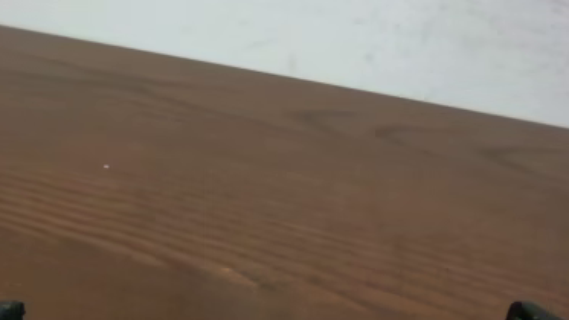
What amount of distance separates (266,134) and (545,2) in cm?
32.9

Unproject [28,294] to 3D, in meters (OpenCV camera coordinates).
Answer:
(-0.155, 0.081, 0.290)

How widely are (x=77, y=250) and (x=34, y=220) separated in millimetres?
47

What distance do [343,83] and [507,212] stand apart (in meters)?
0.250

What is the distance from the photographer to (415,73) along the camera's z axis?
23.31 inches

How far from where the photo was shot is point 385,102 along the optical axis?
0.594 m

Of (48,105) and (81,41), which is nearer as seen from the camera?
(48,105)

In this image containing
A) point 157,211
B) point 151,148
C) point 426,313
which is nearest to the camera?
point 426,313

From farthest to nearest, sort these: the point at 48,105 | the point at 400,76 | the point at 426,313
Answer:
the point at 400,76, the point at 48,105, the point at 426,313

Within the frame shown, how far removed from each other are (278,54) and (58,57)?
26.2cm

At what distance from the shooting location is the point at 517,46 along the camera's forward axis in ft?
1.845

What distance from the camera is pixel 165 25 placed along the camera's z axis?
1.957 ft

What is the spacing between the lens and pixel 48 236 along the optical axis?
1.086ft

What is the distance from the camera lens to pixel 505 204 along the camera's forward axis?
45.1 cm

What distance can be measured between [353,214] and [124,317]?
196 mm

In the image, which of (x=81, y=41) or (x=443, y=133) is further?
(x=81, y=41)

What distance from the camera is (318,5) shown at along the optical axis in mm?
563

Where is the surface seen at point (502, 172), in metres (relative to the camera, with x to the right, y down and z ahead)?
(0.213, 0.012, 0.496)

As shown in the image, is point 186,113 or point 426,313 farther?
point 186,113

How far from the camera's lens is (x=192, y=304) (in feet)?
1.000

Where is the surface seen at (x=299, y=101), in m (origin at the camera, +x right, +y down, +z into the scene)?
(0.017, -0.067, 0.565)

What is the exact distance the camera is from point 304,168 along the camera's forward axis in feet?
1.480

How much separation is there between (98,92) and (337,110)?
0.261 metres
